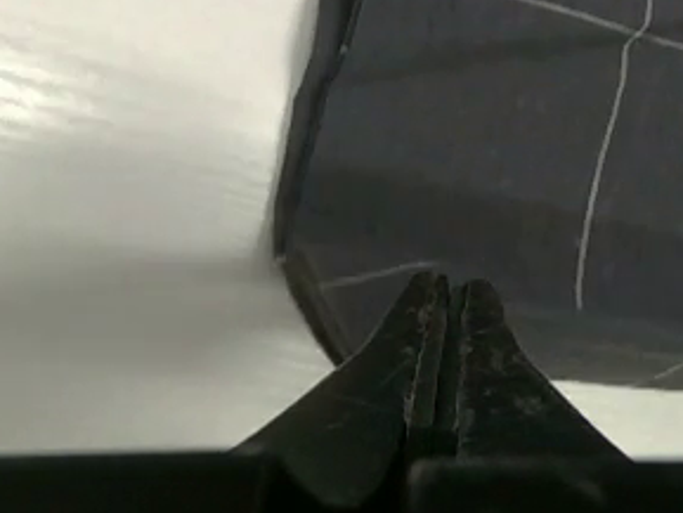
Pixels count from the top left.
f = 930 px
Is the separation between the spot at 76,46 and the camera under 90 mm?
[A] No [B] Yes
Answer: A
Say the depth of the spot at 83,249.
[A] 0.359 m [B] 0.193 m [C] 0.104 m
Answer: B
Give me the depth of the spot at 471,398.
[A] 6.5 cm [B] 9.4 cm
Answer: B
